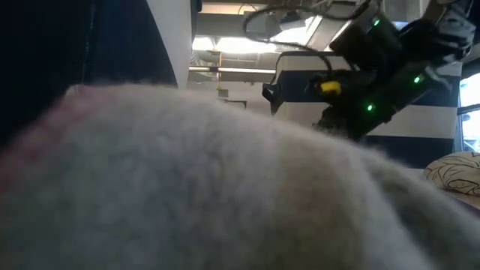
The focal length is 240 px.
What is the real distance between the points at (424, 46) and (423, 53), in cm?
0.9
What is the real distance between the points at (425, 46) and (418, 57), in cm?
1.7
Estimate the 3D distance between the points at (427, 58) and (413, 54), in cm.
1.8
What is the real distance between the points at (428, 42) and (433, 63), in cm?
2.9
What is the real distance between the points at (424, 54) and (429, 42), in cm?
1.5
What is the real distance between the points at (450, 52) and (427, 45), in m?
0.028
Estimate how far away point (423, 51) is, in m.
0.315
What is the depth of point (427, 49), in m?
0.309
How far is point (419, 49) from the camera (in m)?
0.319
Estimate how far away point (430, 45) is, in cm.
30.5
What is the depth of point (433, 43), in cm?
30.2
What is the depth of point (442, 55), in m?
0.303
